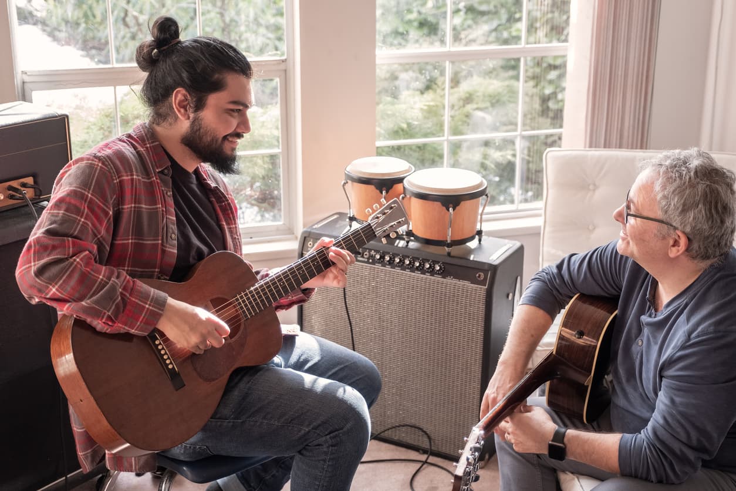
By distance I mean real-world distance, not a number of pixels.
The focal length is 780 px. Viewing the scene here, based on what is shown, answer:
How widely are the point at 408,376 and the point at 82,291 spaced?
134 centimetres

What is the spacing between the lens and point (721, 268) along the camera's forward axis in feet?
5.77

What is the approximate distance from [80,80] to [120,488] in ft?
4.67

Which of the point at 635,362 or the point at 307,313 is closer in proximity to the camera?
the point at 635,362

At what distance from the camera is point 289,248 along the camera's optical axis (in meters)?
3.16

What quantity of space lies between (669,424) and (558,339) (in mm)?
377

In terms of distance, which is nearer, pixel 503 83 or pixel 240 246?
pixel 240 246

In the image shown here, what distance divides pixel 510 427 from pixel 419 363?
0.83 m

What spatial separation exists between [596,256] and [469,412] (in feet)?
2.73

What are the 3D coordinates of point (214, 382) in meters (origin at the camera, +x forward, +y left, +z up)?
(1.84, 0.36, -0.32)

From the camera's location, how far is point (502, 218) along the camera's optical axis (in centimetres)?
356

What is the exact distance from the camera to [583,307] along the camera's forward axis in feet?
6.62

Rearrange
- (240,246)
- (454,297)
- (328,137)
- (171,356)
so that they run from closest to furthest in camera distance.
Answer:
(171,356) → (240,246) → (454,297) → (328,137)

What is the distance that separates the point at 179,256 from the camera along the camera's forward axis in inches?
75.7

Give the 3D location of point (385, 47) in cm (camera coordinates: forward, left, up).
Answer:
(323, -7, 82)

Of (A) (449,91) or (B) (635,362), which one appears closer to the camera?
(B) (635,362)

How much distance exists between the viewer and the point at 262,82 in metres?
3.07

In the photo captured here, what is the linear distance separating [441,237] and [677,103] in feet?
4.49

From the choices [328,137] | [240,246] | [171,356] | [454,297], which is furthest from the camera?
[328,137]

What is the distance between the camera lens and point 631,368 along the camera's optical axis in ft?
6.24

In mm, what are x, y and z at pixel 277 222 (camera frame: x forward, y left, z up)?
(3283, 378, 95)

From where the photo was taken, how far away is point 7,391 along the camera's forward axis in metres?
2.20

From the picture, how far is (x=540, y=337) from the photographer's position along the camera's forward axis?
2.11m
